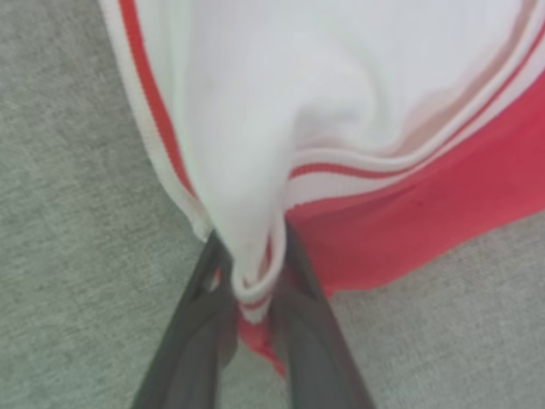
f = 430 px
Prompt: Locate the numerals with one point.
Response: No numerals in view, so I can't say.

